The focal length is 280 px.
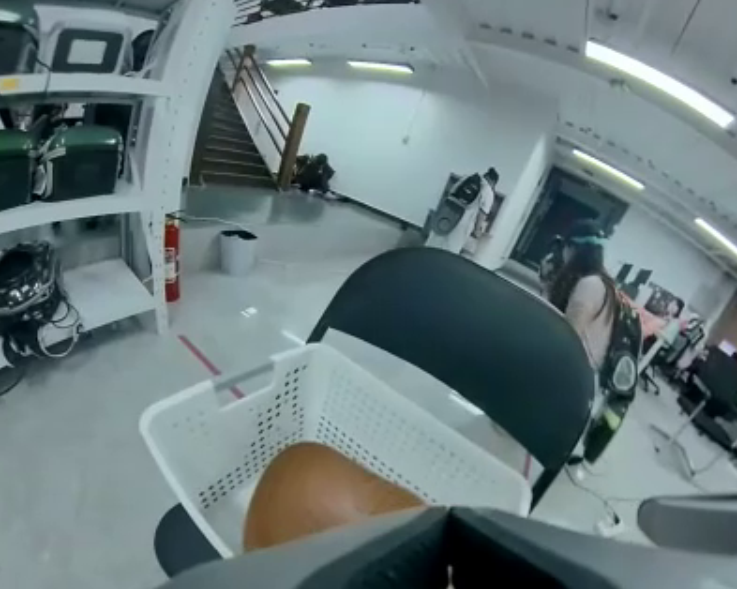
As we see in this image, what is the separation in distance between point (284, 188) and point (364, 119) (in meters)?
1.787

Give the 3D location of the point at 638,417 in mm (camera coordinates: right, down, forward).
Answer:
(2346, 975, 1590)

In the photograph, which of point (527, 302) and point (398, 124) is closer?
point (527, 302)

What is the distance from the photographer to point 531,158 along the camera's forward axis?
3.434 m

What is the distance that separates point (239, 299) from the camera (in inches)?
68.46

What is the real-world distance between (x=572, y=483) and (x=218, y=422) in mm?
1449

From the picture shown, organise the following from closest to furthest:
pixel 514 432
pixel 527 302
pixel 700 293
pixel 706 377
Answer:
pixel 514 432, pixel 527 302, pixel 706 377, pixel 700 293

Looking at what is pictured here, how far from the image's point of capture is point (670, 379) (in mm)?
2526

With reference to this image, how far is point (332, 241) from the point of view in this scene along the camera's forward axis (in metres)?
2.956

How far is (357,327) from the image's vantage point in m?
0.454

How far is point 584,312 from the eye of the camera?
894 mm

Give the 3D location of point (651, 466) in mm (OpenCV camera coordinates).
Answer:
(1865, 1070, 1036)

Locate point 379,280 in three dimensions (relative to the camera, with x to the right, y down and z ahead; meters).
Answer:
(0.017, -0.022, 0.454)

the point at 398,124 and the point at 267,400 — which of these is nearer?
the point at 267,400

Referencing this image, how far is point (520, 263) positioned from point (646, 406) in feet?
14.178

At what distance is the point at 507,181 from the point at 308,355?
4.095 m

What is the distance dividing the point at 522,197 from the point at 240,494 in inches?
196.10

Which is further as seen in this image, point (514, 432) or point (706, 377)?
point (706, 377)

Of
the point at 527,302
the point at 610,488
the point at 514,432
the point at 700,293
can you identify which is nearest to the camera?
the point at 514,432

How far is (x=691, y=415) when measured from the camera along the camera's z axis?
41.13 inches

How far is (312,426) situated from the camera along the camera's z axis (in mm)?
435

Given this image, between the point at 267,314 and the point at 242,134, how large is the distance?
378.3 cm

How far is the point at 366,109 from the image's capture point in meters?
4.626
